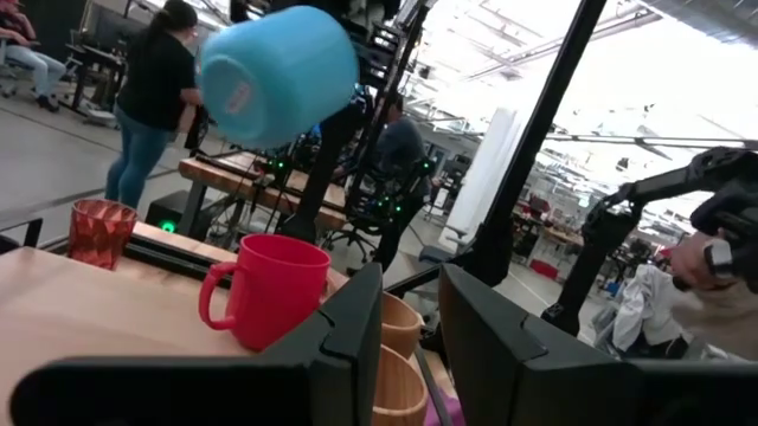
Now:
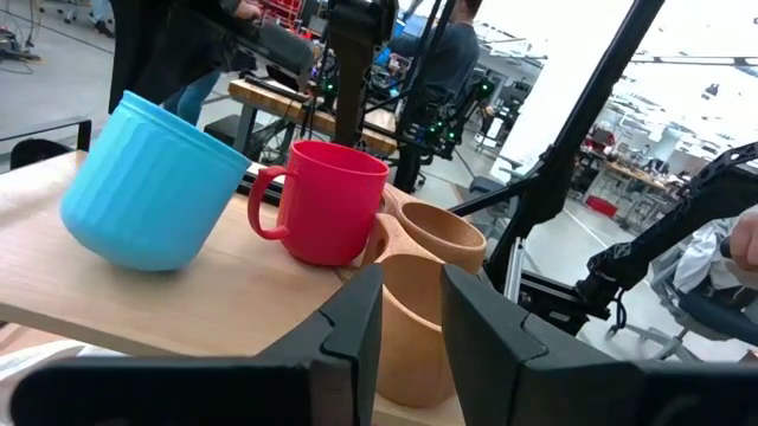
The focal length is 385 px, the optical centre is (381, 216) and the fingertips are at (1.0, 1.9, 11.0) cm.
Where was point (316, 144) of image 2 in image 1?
[266, 238]
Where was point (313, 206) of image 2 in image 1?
[261, 299]
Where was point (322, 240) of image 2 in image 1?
[270, 329]
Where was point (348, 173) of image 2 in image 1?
[295, 266]
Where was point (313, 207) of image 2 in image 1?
[261, 300]
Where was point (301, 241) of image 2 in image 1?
[249, 331]
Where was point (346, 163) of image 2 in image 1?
[294, 257]
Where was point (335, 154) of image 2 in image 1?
[284, 248]
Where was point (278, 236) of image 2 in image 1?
[228, 325]
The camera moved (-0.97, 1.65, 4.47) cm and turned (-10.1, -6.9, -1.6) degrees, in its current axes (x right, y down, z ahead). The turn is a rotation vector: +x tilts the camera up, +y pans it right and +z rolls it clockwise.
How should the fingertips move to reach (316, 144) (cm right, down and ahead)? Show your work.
In image 1: (266, 238)
Lens distortion: small
Without the rotation = (266, 238) rotated by (10.1, 6.9, 1.6) degrees = (315, 168)
Parallax in y = 168 - 144 = 24 px
Pixels from centre = 168 - 216 = -48 px
Depth = (focal length * move down - pixels from centre * move ahead) / parallax = (385 * 1.65 - (-48) * 4.47) / 24 = (635.25 - (-214.56)) / 24 = 849.81 / 24 = 35.4 cm
Right of the camera = (x - centre x) * depth / focal length = (316 - 381) * 35.4 / 385 = -6.0 cm
Down from the camera = (y - centre y) * depth / focal length = (144 - 216) * 35.4 / 385 = -6.6 cm
From the fingertips = (right, down, depth) - fingertips = (-6.0, -6.6, 35.4) - (1.0, 1.9, 11.0) = (-7.0, -8.5, 24.4) cm
Between the fingers? no
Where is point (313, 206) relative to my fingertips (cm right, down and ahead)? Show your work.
In image 1: (261, 299)
Lens distortion: small
Without the rotation = (261, 299) rotated by (10.1, 6.9, 1.6) degrees = (311, 226)
Parallax in y = 226 - 206 = 20 px
Pixels from centre = 226 - 216 = 10 px
Depth = (focal length * move down - pixels from centre * move ahead) / parallax = (385 * 1.65 - 10 * 4.47) / 20 = (635.25 - 44.7) / 20 = 590.55 / 20 = 29.5 cm
Right of the camera = (x - centre x) * depth / focal length = (313 - 381) * 29.5 / 385 = -5.2 cm
Down from the camera = (y - centre y) * depth / focal length = (206 - 216) * 29.5 / 385 = -0.8 cm
From the fingertips = (right, down, depth) - fingertips = (-5.2, -0.8, 29.5) - (1.0, 1.9, 11.0) = (-6.2, -2.7, 18.5) cm
Between the fingers? no
